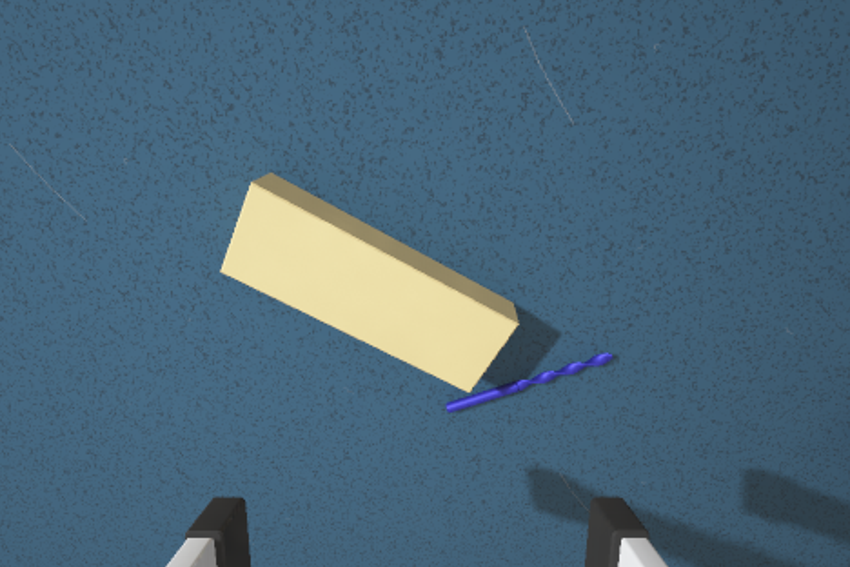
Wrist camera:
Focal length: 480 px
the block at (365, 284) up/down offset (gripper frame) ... up 0.06 m
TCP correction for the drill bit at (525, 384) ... right 0.04 m, up 0.01 m
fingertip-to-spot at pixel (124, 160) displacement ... left 0.10 m, up 0.10 m, forward 0.07 m
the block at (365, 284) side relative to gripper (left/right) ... left
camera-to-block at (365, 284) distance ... 0.16 m
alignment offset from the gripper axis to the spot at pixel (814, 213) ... right 0.13 m, up 0.08 m
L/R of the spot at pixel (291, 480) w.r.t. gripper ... left
